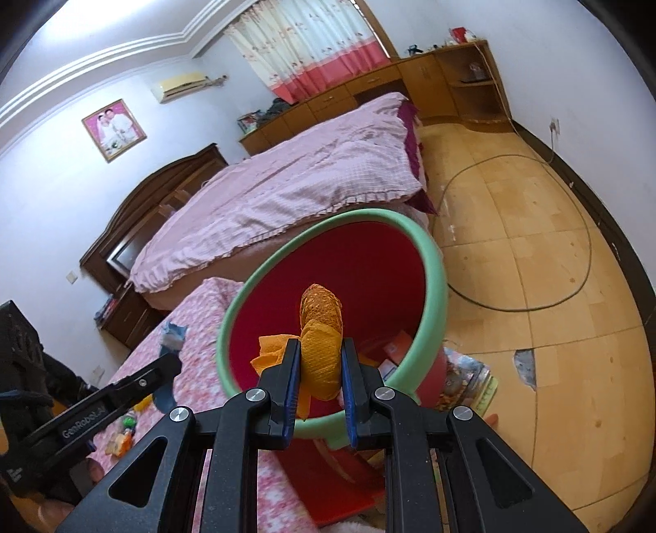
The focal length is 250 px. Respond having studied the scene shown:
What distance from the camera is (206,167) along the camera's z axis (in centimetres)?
247.3

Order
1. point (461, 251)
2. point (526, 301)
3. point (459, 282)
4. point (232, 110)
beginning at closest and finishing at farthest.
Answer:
point (526, 301), point (459, 282), point (461, 251), point (232, 110)

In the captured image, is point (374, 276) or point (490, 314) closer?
point (374, 276)

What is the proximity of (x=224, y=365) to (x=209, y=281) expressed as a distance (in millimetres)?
277

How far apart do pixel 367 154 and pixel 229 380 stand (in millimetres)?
635

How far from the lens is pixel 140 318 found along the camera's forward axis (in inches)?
60.44

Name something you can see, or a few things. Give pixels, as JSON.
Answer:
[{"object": "cable", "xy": [587, 229]}]

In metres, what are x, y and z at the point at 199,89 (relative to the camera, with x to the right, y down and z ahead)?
(-1.668, -2.582, 2.393)

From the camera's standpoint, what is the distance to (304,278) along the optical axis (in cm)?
34.6

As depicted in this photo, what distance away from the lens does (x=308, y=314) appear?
0.124m

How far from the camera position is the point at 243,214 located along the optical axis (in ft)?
2.880

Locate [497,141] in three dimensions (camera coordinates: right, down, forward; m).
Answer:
(1.322, -1.056, 1.363)

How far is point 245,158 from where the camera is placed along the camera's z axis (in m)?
3.107

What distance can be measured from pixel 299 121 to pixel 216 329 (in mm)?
3029

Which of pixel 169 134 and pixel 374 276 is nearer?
pixel 374 276

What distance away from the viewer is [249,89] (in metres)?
2.687

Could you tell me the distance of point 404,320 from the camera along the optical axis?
0.373 metres

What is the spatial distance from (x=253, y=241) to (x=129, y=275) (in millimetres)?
1585
